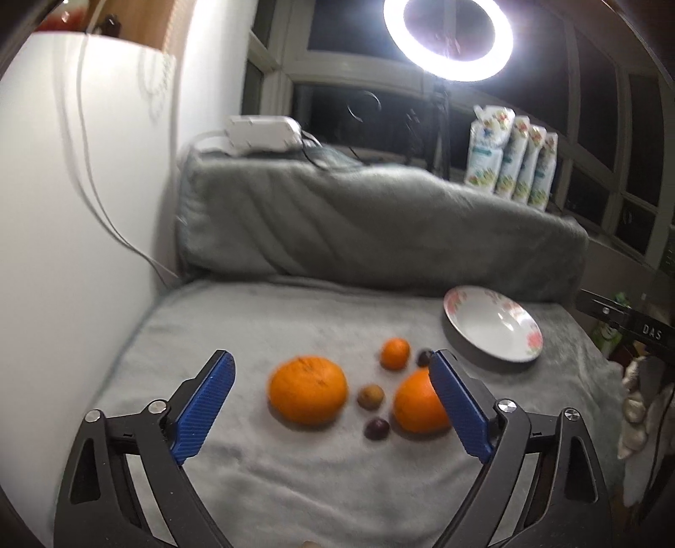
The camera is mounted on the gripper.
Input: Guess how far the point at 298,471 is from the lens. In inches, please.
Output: 6.8 inches
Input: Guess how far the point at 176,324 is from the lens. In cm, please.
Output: 30.3 centimetres
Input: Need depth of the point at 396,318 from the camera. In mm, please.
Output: 372 millimetres
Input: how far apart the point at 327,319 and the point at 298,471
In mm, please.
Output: 214 millimetres
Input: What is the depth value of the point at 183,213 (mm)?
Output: 327 millimetres
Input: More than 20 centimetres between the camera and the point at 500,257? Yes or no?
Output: Yes
